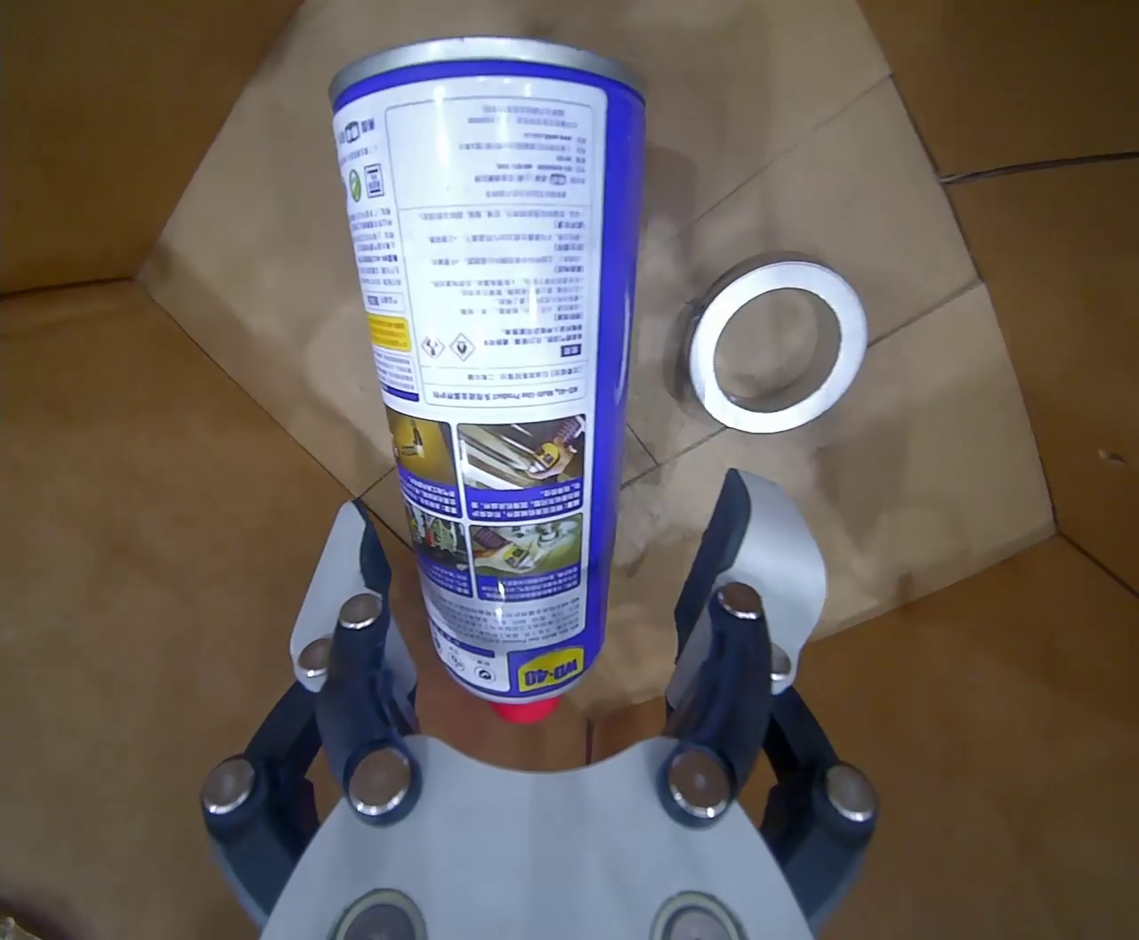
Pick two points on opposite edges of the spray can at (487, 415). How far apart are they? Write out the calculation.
Real size ~ 13.7 cm
Endpoints: (487, 37), (487, 700)
Apparent size = 700 - 37 = 663 px
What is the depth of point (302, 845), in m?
0.064
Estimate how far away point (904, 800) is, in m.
0.132
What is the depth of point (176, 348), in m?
0.154
